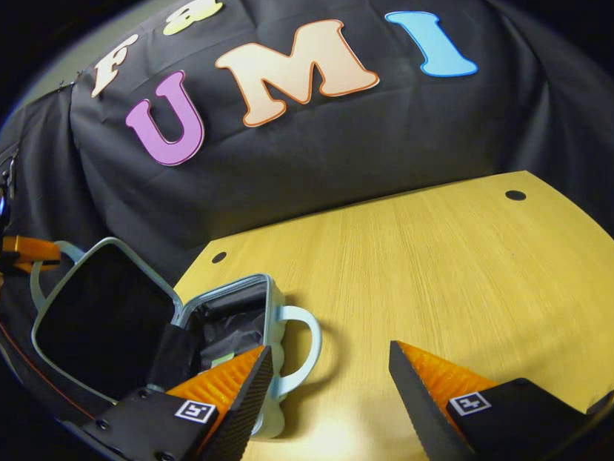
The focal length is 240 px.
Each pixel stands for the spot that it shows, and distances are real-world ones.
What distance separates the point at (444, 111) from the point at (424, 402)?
Estimated: 26.9 inches.
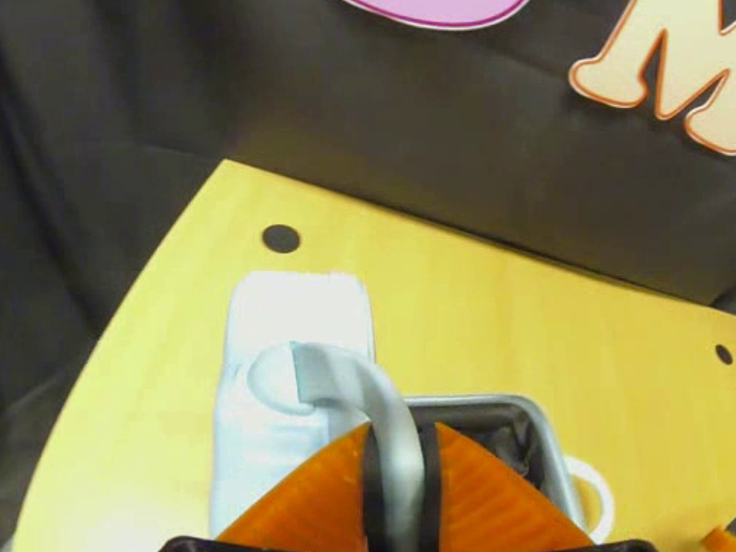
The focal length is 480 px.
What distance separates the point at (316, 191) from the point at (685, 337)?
Estimated: 28.0 inches.
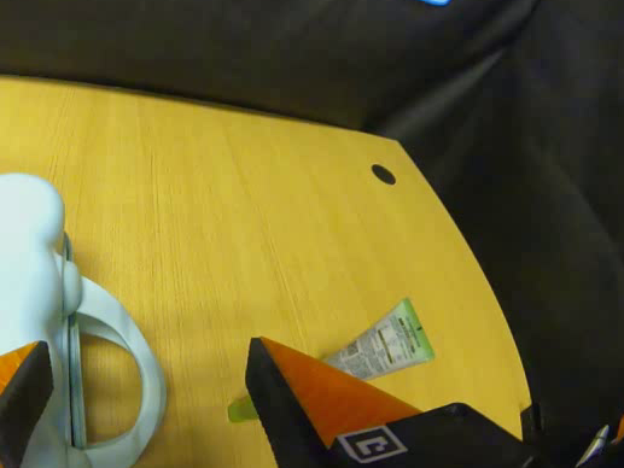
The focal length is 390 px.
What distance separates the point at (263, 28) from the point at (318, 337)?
Estimated: 20.1 inches.
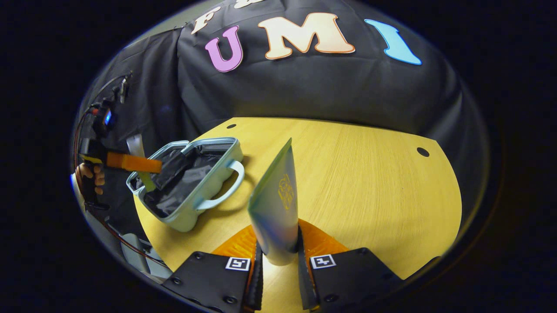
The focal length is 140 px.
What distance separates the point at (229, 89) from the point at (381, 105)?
Estimated: 29.4 inches.
